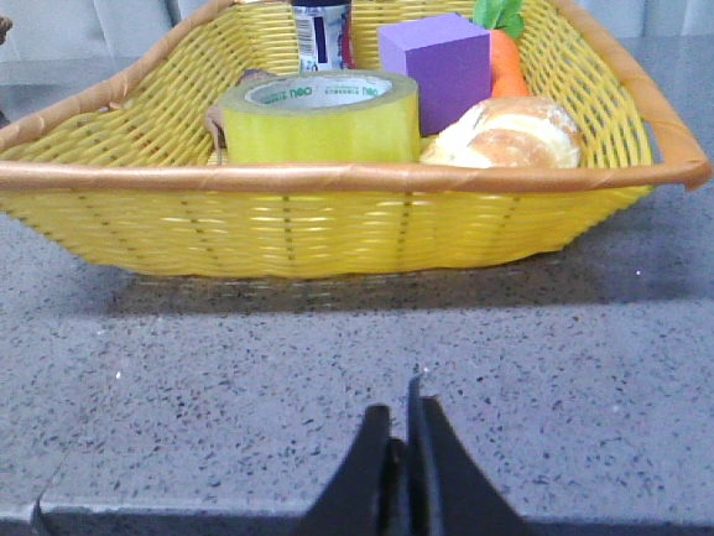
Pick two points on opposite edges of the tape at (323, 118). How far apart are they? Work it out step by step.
Real size ≈ 10.4 cm
Opposite edges: (222, 117), (418, 115)
Apparent size = √((418 − 222)² + (117 − 115)²) = 196 px
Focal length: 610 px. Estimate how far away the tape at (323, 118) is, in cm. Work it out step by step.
Depth = focal length × real size ÷ apparent size = 610 × 10.4 ÷ 196 = 32.4 cm
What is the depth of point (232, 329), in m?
0.253
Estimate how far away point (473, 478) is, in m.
0.085
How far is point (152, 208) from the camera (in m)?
0.247
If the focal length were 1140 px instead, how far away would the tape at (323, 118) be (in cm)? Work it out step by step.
Depth = focal length × real size ÷ apparent size = 1140 × 10.4 ÷ 196 = 60.5 cm
